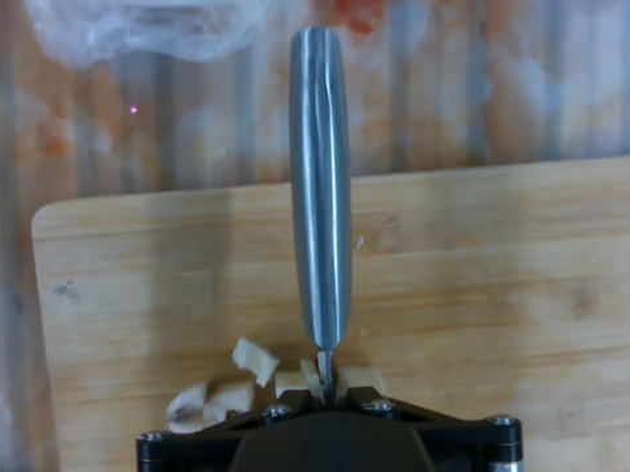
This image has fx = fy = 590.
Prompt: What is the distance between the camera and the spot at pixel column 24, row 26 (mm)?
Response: About 307 mm.

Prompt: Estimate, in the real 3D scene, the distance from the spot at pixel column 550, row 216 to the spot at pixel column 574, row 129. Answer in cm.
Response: It's about 5.2 cm.

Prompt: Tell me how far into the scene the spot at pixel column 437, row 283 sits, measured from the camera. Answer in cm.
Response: That's 29.5 cm.

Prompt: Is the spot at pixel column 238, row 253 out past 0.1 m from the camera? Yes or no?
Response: Yes.

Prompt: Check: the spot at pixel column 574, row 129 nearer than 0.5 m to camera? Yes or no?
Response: Yes.

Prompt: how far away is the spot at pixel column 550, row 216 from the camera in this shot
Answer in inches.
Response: Depth: 11.5 in.

